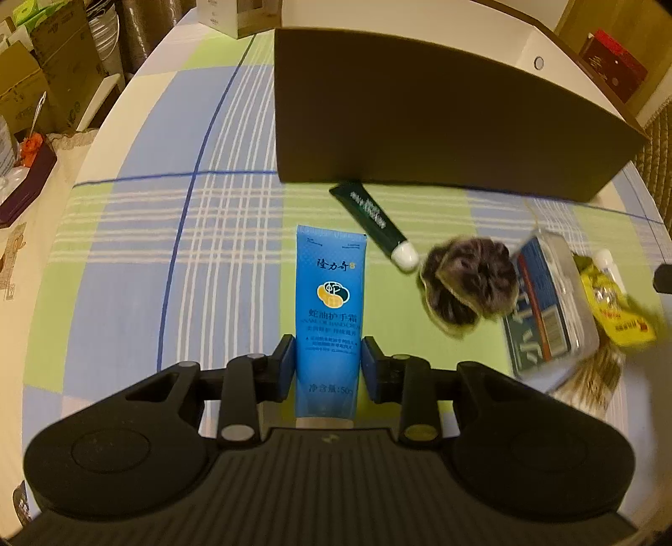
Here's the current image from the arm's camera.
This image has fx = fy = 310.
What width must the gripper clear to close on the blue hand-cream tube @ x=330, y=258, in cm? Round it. About 3cm
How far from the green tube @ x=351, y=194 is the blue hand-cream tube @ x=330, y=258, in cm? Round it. About 10cm
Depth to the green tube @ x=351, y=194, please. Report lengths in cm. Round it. About 22cm
